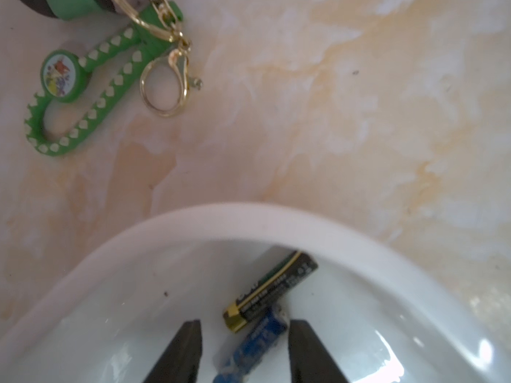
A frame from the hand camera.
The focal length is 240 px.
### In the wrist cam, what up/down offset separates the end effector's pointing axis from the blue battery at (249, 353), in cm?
down by 1.3 centimetres

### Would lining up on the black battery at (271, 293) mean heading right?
yes

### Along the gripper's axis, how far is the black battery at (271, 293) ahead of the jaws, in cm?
1.0 centimetres

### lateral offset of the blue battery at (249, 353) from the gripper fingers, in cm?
right by 0.3 centimetres

